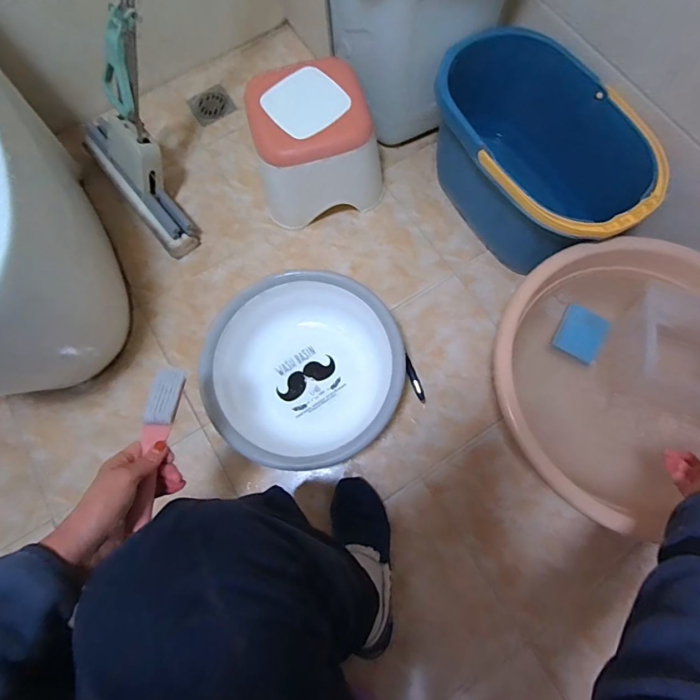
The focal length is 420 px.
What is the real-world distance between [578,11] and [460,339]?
606 mm

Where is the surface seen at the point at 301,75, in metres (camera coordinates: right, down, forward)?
(-0.091, -0.511, 0.757)

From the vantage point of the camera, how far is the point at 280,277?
0.75 m

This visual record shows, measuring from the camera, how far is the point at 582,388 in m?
0.74

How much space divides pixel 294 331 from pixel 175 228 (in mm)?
327

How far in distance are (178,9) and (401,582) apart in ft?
4.16

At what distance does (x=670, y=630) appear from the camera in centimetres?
34.2

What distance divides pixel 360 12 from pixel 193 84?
1.699ft

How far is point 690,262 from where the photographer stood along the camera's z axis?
635 mm

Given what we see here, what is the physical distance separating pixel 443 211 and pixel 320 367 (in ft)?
1.43

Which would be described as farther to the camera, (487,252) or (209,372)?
(487,252)

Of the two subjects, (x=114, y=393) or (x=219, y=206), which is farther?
(x=219, y=206)

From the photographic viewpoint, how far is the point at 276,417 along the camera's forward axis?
0.82m

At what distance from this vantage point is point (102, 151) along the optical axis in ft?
3.09

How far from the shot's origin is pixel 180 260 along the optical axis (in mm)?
908

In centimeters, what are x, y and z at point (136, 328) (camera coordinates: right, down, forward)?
(-43.5, -4.6, 86.6)

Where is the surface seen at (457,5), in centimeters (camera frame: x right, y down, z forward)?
(17.6, -56.6, 65.6)

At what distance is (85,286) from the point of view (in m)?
0.75

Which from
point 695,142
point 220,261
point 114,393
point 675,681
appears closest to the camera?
point 675,681

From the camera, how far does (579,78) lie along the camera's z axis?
0.70 m

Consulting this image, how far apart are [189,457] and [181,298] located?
32.3 cm

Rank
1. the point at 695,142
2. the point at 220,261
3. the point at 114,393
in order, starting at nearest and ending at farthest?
the point at 695,142 < the point at 114,393 < the point at 220,261

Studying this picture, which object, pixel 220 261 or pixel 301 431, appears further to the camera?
pixel 220 261
